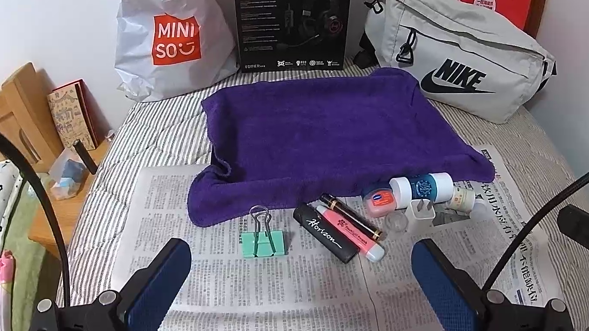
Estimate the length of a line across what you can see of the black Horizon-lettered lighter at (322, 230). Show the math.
Real size ≈ 7.8 cm
Opposite edges: (296, 207), (353, 257)
Apparent size = √((353 - 296)² + (257 - 207)²) = 76 px
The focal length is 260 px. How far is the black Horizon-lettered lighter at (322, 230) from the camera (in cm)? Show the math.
Depth = focal length · real size / apparent size = 260 · 7.8 / 76 = 26.7 cm
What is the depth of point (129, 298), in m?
0.062
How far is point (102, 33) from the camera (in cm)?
45.0
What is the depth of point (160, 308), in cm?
7.3
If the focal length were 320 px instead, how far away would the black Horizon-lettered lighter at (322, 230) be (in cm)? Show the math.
Depth = focal length · real size / apparent size = 320 · 7.8 / 76 = 32.8 cm
